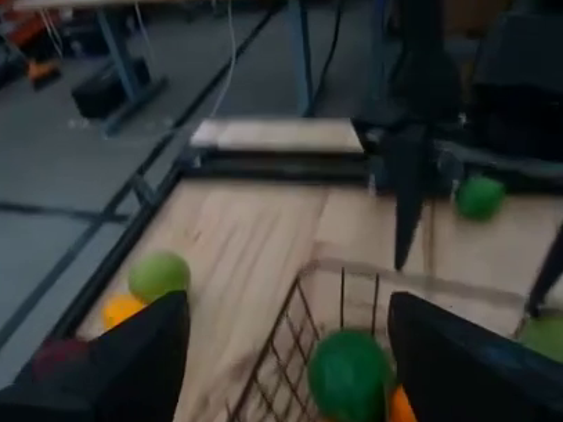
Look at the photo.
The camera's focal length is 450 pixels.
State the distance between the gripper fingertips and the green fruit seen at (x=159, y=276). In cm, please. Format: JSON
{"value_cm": 39.9}
